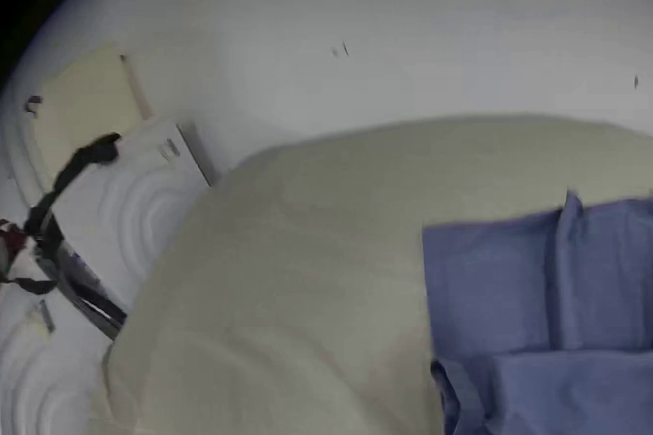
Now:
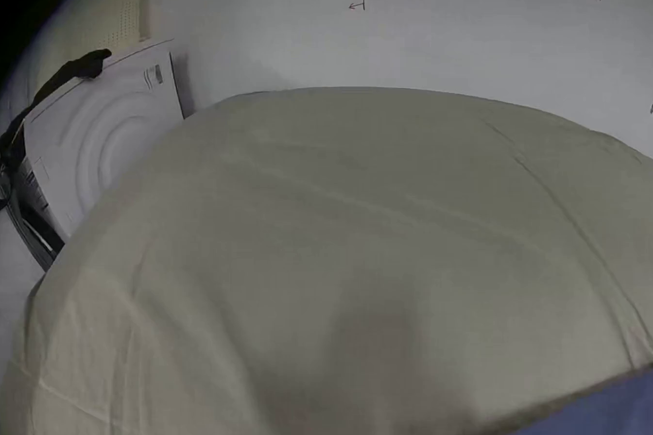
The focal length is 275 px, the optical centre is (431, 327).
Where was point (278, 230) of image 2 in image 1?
[342, 284]
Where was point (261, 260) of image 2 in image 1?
[336, 309]
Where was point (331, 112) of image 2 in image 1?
[348, 164]
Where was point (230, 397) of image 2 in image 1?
[337, 404]
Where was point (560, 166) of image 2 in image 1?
[554, 175]
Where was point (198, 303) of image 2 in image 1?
[295, 346]
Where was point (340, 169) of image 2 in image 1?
[375, 224]
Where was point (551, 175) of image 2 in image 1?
[545, 188]
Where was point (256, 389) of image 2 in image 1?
[355, 395]
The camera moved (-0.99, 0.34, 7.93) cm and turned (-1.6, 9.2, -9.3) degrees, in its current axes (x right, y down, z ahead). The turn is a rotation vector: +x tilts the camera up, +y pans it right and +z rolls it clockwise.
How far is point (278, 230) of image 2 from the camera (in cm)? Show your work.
Same point in image 1: (342, 284)
Lens distortion: too large to triangulate
Depth by eye ≈ 18.9 cm
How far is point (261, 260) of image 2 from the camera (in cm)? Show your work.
Same point in image 1: (336, 309)
Lens distortion: too large to triangulate
Depth by eye ≈ 17.2 cm
